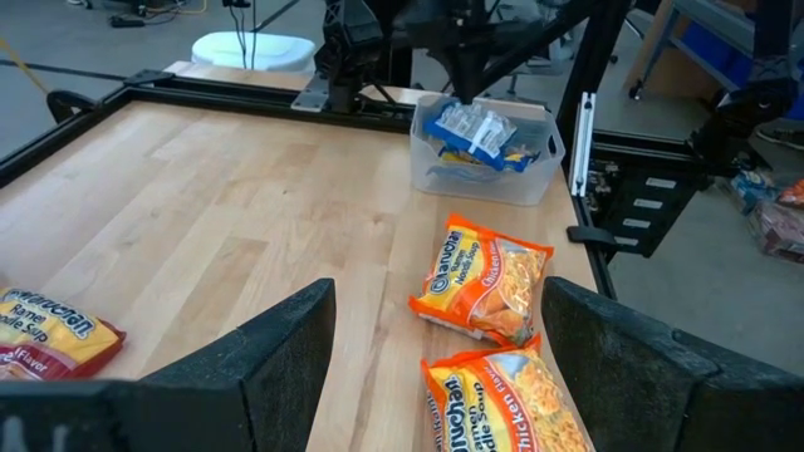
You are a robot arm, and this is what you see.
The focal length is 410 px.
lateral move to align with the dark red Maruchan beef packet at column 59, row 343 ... Left by 28 cm.
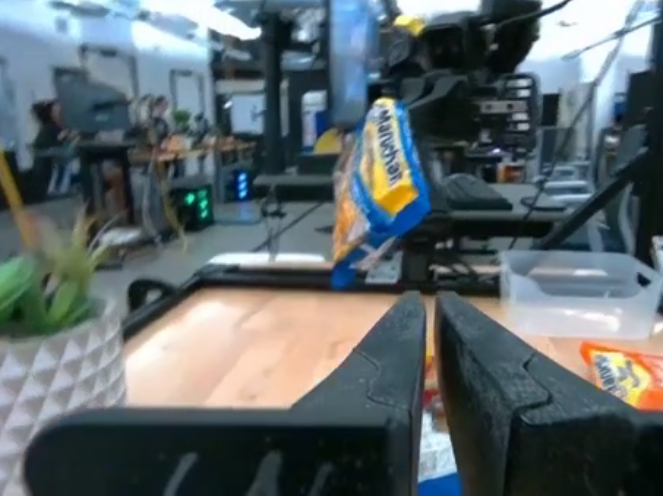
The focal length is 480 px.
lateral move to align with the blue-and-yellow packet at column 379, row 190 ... Left by 2 cm.
